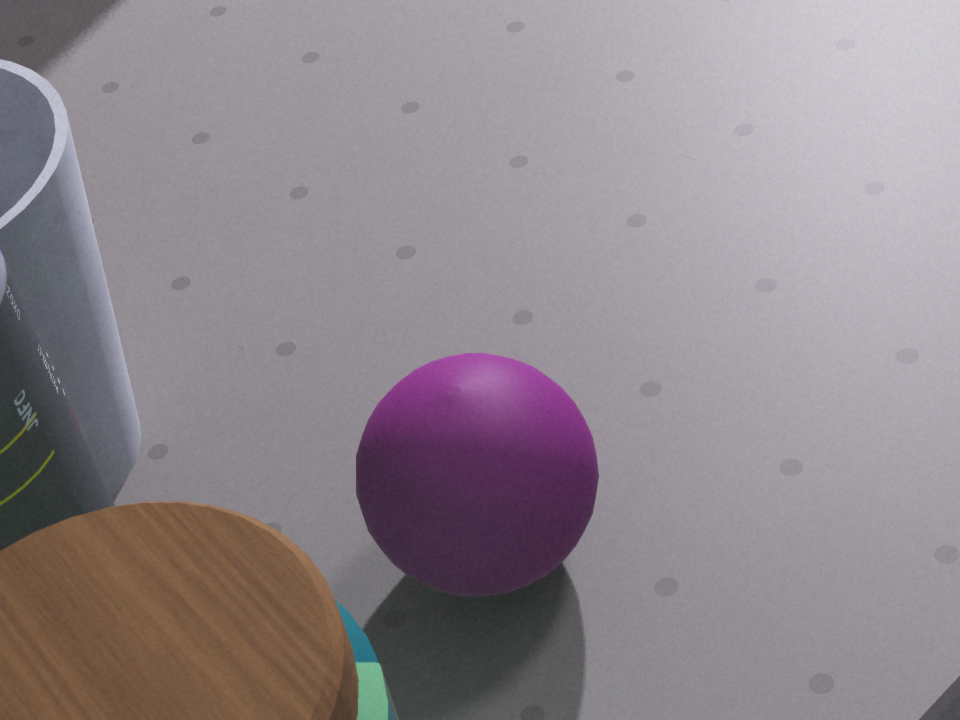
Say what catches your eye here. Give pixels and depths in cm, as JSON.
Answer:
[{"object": "ball", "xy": [476, 475], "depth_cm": 48.9}]

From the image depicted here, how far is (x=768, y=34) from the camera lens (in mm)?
661

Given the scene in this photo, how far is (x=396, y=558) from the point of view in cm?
50.6

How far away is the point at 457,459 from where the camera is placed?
1.606 ft

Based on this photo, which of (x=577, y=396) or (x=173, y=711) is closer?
(x=173, y=711)

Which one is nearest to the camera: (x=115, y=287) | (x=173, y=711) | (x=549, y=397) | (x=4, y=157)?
(x=173, y=711)

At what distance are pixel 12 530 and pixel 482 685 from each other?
0.118 metres

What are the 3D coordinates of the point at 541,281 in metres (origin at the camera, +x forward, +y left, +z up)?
(0.602, -0.017, 0.021)

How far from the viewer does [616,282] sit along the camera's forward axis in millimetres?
596

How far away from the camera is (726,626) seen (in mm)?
509

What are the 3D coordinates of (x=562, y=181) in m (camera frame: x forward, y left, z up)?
(0.630, -0.023, 0.051)

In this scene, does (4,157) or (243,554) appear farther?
(4,157)

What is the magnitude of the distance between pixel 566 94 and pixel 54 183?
0.198 m

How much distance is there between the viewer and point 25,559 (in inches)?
14.73

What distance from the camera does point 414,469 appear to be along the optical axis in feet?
1.615

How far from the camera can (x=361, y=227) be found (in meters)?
0.632

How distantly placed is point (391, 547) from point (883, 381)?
0.136 metres

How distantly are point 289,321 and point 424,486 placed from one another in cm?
13.0
